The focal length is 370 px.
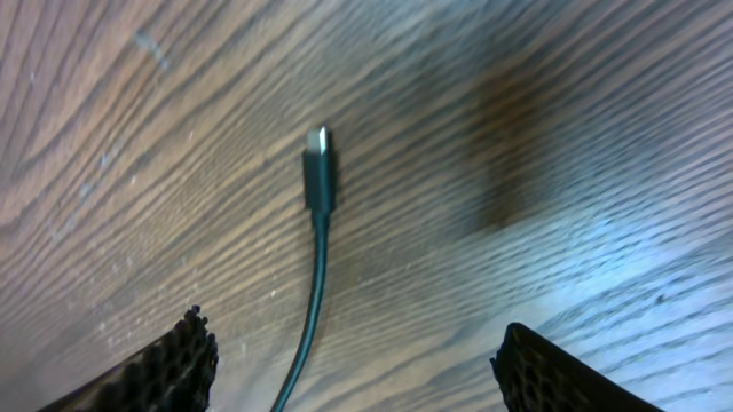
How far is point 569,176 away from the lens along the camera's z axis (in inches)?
4.13

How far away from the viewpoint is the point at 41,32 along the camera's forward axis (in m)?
0.140

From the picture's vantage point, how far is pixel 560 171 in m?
0.105

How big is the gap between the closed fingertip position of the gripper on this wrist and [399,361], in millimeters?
67

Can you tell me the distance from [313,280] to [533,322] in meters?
0.082

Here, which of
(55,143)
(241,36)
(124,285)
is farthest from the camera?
(124,285)

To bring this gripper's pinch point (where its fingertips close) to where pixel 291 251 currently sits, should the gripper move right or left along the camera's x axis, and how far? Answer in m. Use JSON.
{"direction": "left", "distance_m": 0.028}

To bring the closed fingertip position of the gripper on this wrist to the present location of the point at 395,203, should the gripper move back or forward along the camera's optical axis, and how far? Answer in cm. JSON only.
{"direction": "forward", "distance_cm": 3.0}

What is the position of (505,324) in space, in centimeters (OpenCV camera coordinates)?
(5.0, 4.3, 13.1)

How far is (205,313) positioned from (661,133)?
0.188 meters

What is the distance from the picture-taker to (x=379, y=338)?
5.95 inches

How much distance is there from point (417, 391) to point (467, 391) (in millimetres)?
21

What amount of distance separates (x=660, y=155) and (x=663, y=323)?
0.055 m

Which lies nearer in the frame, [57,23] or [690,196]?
[690,196]

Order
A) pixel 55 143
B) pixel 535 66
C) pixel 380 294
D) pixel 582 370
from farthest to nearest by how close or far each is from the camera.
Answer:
pixel 55 143
pixel 380 294
pixel 535 66
pixel 582 370

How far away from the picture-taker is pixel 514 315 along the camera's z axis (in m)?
0.128

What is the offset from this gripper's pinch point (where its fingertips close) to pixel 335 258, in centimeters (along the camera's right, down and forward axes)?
(-1.1, -1.4, 4.7)

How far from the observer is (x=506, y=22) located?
3.72 inches

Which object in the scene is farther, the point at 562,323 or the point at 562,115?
the point at 562,323

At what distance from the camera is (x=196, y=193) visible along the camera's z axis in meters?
0.150

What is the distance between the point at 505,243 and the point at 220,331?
5.52 inches

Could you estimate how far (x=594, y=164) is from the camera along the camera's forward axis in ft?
0.334

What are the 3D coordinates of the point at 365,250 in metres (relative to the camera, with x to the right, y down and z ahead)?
(0.001, 0.017, 0.136)

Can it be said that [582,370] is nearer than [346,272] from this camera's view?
Yes

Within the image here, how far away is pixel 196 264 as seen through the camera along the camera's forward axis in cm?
16.6

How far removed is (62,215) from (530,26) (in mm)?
216

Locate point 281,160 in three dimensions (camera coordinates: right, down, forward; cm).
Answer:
(-2.9, -1.5, 13.1)
